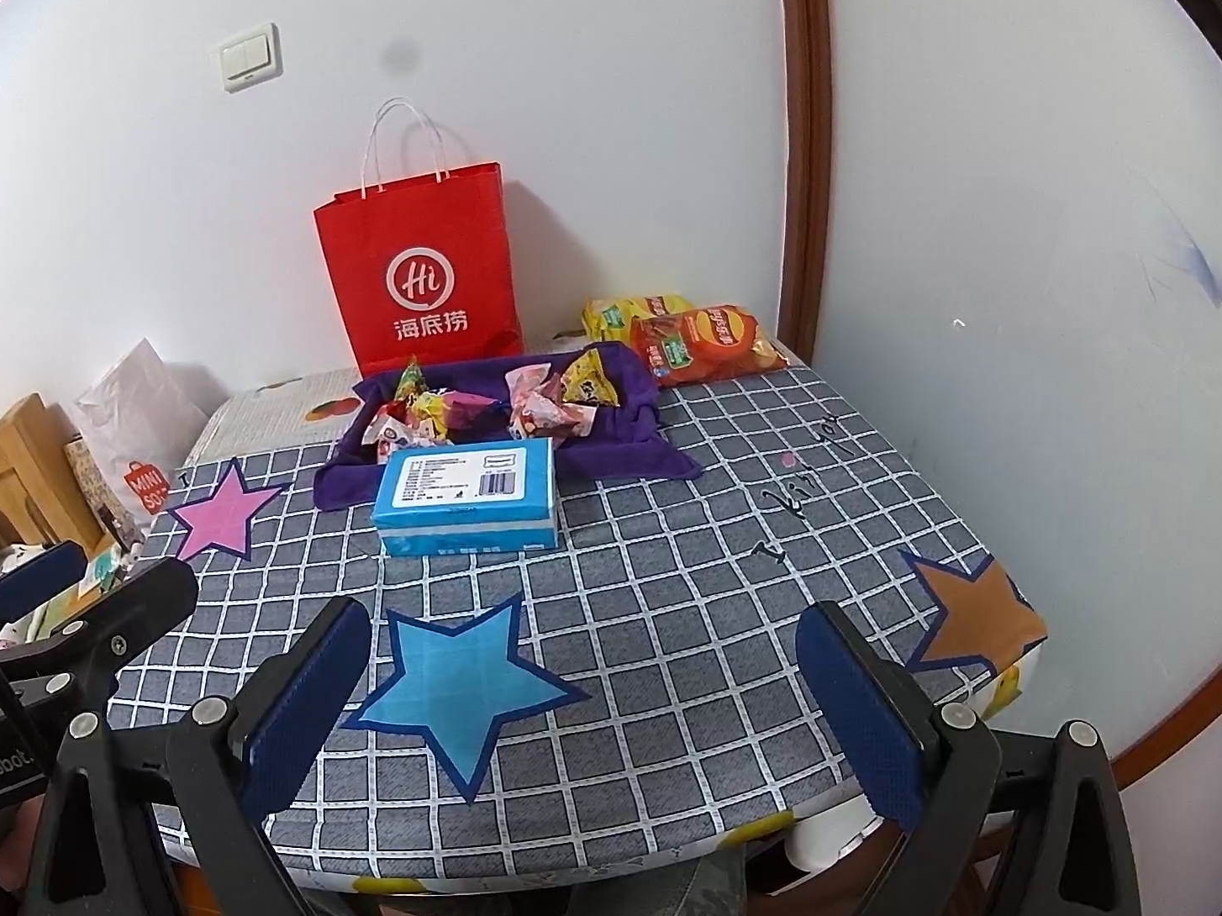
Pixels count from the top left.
Operator: Would a gripper nudging the red paper bag at (x=417, y=254) straight to the image's vertical midline push it right or left? Answer in JSON.
Robot: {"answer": "right"}
Operator: If someone wrote a minus sign in front of their answer for the length of the red paper bag at (x=417, y=254) minus the length of the orange chip bag at (x=697, y=344), did they err? Answer in JSON.
Robot: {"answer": "yes"}
Operator: Placing ten identical items end to end, which would make the longer row: ten of the red paper bag at (x=417, y=254) or the blue box at (x=487, y=496)? Answer in JSON.
Robot: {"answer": "the red paper bag"}
